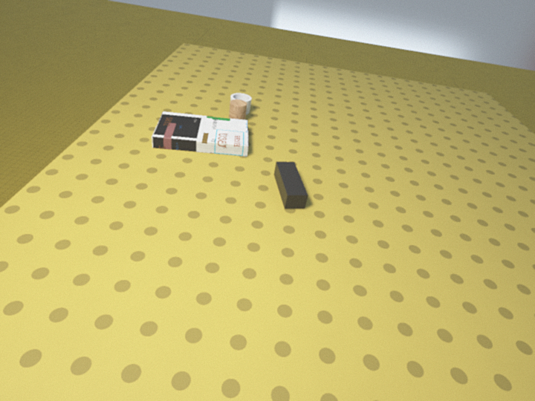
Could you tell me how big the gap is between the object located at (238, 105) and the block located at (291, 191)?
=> Roughly 161 millimetres.
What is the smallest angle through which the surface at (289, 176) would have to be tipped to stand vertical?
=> Roughly 90°.
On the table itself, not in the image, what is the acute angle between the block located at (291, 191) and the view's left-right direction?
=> Roughly 81°.
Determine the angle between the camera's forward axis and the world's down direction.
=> Roughly 53°.
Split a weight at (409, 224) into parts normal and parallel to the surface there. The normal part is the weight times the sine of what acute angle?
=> Roughly 90°.
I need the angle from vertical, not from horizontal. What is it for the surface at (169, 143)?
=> Roughly 0°.
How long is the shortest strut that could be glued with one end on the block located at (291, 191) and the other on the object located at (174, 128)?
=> Roughly 57 millimetres.
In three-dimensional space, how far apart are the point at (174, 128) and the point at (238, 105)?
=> Roughly 121 millimetres.
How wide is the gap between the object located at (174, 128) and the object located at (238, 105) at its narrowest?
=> Roughly 23 millimetres.
